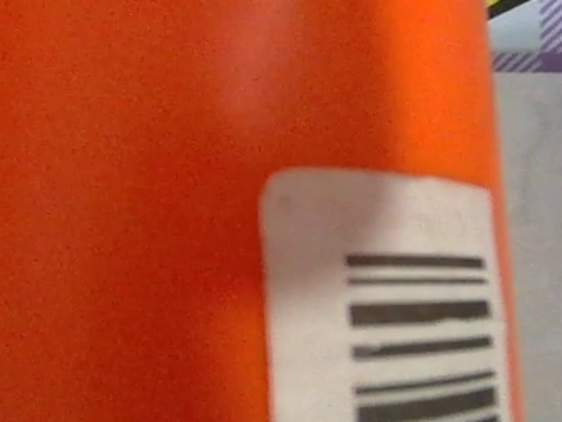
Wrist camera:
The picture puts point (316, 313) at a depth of 5 cm.
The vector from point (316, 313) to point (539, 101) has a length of 60 cm.
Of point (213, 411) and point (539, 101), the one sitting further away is point (539, 101).
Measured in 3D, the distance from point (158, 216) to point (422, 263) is 2 cm.
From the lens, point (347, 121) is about 5 cm away.
